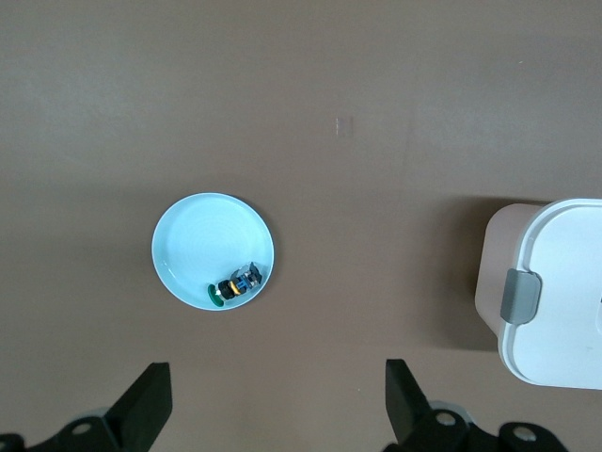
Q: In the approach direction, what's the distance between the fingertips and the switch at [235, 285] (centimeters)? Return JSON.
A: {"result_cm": 38.5}
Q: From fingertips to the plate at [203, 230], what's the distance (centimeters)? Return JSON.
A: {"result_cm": 43.4}
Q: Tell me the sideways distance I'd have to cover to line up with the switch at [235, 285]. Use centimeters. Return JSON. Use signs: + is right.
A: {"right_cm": -9.4}
